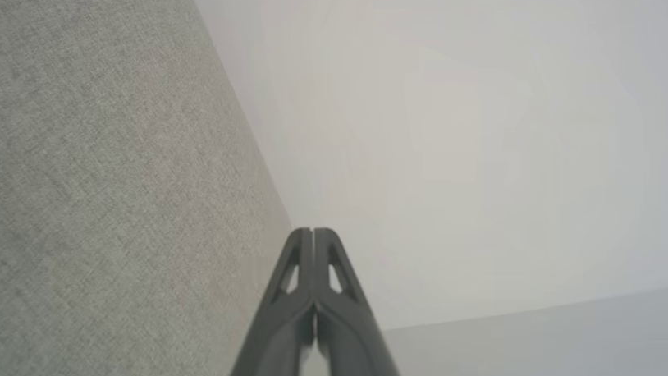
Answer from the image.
Is the point at column 594, row 158 nearer than 43 cm to the camera or not?
Answer: No.
whats closer to the camera the point at column 543, row 26 or the point at column 413, row 229
Reply in plain English.
Answer: The point at column 543, row 26 is nearer.
Of the two, the point at column 455, row 198 and the point at column 231, row 52, which is closest to the camera? Reply in plain English.
Answer: The closer one is the point at column 231, row 52.
The point at column 413, row 229 is how far from the point at column 594, row 158? Reply in plain English.
Answer: About 30.2 cm, straight-line.
